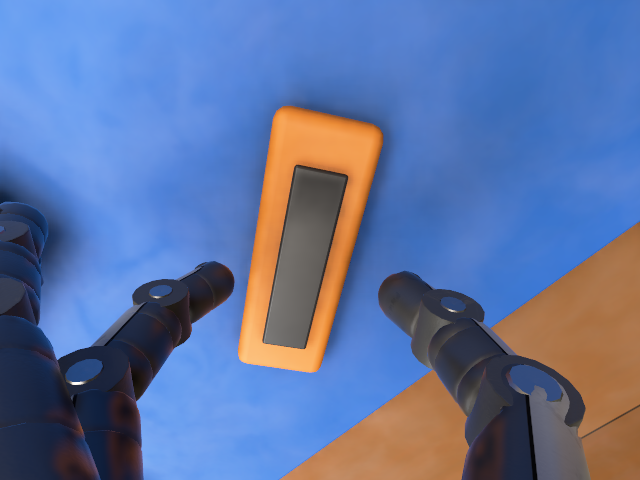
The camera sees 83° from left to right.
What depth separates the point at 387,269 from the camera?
0.18m

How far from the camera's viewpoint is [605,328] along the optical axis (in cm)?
21.0

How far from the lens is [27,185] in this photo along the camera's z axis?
0.523 ft

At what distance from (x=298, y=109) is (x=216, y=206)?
58mm

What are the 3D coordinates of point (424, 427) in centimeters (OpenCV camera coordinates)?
(6.9, 12.4, 24.1)

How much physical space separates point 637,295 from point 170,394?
0.885ft

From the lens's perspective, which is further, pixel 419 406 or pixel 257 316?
pixel 419 406

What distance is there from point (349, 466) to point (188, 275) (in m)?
0.21

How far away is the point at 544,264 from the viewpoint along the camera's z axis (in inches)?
7.17

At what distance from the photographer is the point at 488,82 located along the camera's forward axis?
0.15m

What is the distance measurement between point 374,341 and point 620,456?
216mm

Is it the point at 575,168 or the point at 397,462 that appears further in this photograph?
the point at 397,462

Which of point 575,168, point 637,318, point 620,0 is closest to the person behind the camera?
point 620,0

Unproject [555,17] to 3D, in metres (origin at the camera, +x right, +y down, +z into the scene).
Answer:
(0.089, -0.084, 0.137)

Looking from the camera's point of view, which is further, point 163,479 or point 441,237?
point 163,479

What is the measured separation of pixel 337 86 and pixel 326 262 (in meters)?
0.07

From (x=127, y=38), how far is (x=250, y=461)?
24.5cm

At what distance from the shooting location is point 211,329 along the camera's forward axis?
0.19 m

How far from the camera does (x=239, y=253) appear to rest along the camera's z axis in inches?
6.91

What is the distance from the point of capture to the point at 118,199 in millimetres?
163

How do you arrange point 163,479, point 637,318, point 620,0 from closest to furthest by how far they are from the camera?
point 620,0
point 637,318
point 163,479

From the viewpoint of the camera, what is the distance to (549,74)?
145 millimetres

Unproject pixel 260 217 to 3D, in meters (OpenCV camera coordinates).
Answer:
(-0.025, -0.010, 0.156)
